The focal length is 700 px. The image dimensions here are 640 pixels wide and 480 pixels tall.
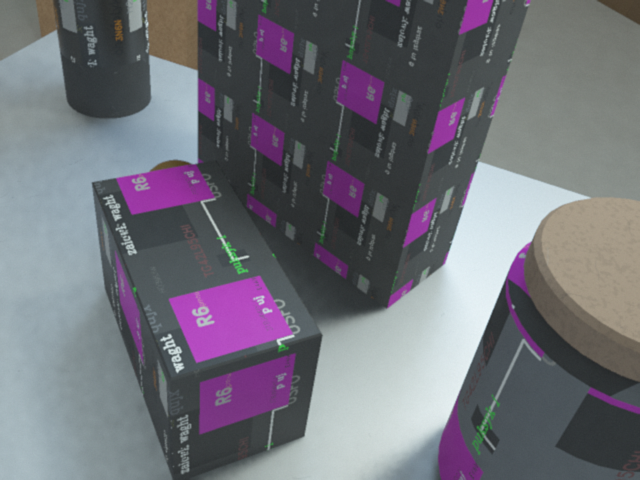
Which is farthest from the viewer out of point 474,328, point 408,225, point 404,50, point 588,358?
point 474,328

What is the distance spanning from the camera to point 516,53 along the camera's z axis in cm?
282.7

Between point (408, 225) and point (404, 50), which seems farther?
point (408, 225)

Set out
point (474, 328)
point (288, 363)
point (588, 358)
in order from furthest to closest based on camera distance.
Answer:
point (474, 328), point (288, 363), point (588, 358)

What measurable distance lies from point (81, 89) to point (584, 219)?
0.36 meters

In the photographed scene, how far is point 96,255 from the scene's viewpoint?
1.291ft

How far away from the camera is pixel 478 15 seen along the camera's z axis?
0.28 metres

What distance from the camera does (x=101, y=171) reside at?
1.477 ft

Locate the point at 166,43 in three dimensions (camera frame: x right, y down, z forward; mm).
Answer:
(-482, -616, 2207)

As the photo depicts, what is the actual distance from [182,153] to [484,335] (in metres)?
0.28

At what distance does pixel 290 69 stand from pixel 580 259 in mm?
188

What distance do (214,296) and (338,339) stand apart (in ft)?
0.34

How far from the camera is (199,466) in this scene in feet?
0.97

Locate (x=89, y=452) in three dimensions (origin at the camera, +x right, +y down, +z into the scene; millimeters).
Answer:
(-100, 92, 304)

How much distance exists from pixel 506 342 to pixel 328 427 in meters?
0.12

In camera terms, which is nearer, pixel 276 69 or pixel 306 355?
pixel 306 355

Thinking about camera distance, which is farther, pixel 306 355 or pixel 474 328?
pixel 474 328

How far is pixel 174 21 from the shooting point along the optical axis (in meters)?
2.15

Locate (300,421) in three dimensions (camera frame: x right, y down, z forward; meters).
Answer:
(-0.009, 0.080, 0.310)

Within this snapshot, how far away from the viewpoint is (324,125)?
0.36 m

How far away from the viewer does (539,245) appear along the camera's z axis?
233 mm

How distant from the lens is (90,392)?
1.072 ft

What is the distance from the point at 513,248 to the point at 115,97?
0.29m
